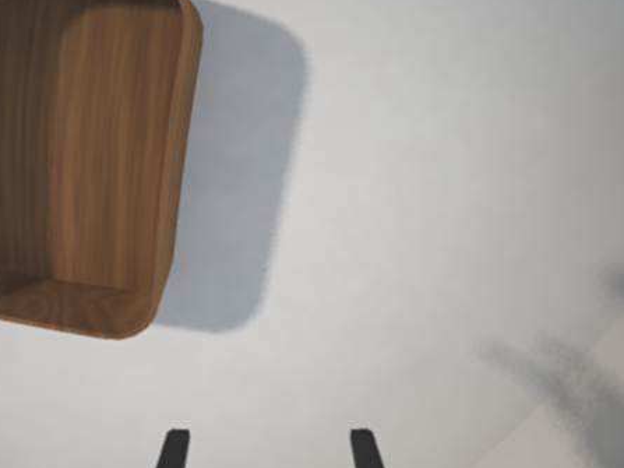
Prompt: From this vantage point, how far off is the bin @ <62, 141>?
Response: about 243 millimeters

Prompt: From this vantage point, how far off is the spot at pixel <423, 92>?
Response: about 273 millimeters

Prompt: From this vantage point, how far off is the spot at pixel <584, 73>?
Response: about 283 millimeters

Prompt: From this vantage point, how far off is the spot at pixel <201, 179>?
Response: about 273 millimeters

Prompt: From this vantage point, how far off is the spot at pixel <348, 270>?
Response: about 315 millimeters

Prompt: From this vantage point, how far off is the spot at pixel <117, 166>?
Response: about 257 millimeters

